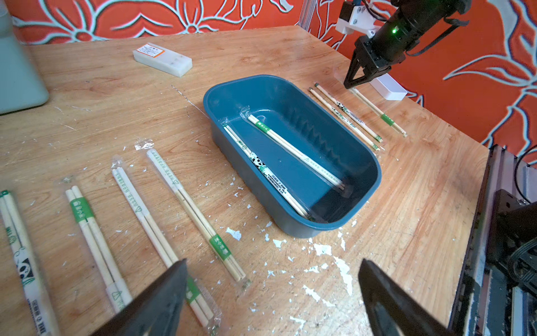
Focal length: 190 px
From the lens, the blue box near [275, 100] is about 34.8 centimetres away.
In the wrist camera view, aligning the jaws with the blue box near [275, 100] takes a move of 0.8 centimetres right and 2.7 centimetres up.
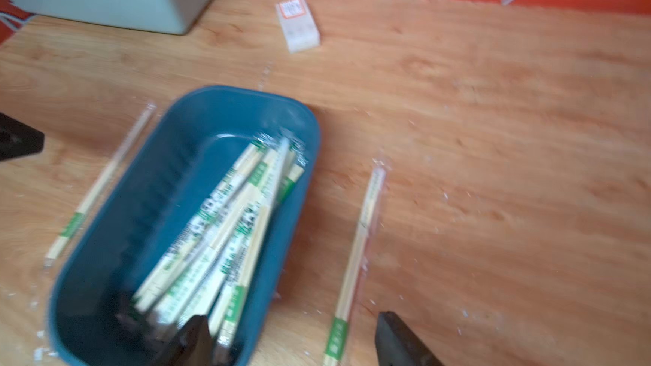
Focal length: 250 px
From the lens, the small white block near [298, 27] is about 38.5 centimetres away.
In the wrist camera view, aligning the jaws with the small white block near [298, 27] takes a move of 0.5 centimetres right and 11.6 centimetres up.
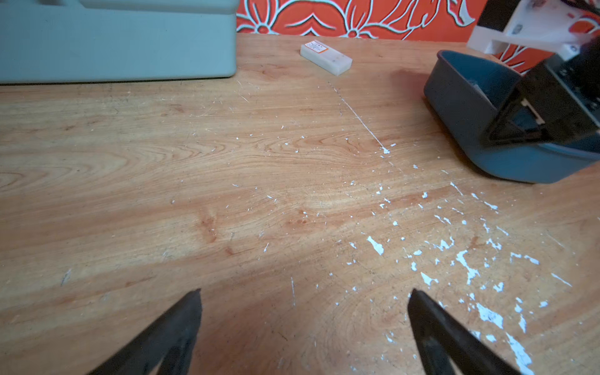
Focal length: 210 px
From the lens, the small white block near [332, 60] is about 39.8 centimetres away.
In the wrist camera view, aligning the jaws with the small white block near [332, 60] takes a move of 5.6 centimetres right and 10.0 centimetres up.
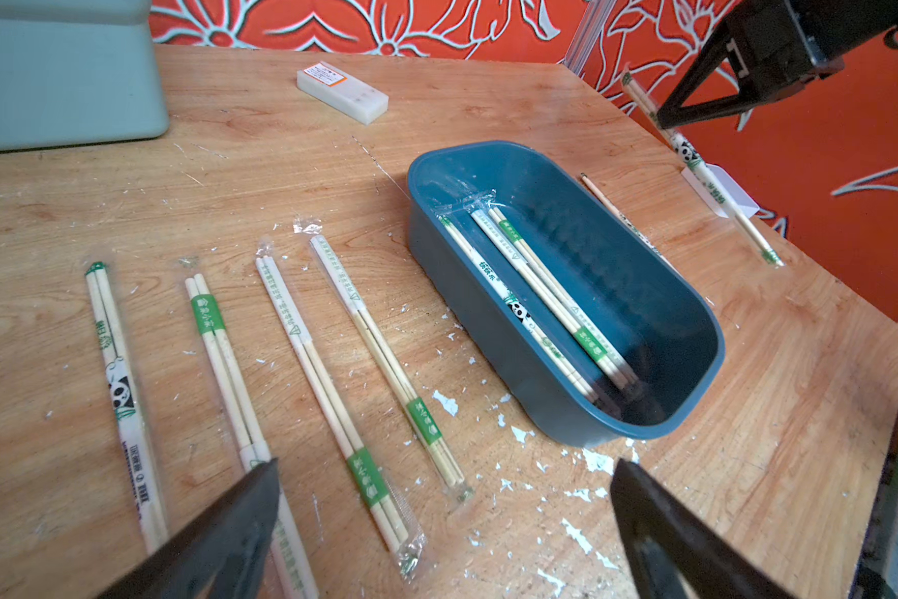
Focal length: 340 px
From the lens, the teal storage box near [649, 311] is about 29.4 centimetres away.
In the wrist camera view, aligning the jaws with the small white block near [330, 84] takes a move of 12.8 centimetres left and 10.2 centimetres up.
